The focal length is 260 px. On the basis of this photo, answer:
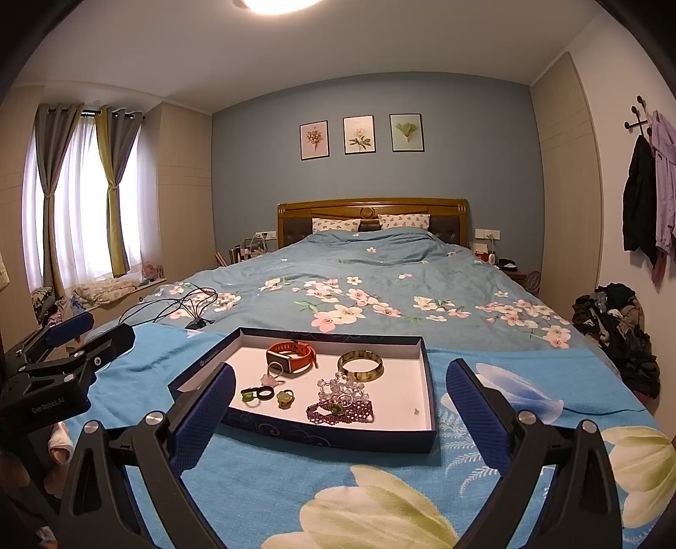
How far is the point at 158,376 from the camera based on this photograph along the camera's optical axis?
312 mm

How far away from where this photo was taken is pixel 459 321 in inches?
26.43

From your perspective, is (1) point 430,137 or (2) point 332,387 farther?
(1) point 430,137

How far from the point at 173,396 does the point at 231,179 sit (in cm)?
293.5

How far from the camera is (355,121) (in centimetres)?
210.2

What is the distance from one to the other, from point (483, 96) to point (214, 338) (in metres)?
2.853

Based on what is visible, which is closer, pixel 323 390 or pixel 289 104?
pixel 323 390

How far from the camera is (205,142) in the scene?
94.88 inches

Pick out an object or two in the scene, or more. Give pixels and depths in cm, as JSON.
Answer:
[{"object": "blue cloth", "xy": [262, 477], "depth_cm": 17.9}, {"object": "shallow navy box", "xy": [321, 435], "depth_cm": 21.1}]

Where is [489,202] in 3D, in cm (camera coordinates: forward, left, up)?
(201.4, -138.7, 83.6)

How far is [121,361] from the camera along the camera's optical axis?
1.084ft

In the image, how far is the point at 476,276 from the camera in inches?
43.89

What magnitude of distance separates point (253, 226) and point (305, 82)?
171.3 cm

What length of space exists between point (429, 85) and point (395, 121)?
56.5cm

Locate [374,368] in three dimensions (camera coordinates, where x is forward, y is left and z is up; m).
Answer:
(0.344, -0.048, -0.104)

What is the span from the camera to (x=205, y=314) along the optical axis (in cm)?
85.4

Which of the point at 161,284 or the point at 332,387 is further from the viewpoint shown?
the point at 161,284

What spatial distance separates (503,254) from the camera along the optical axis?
6.923 ft
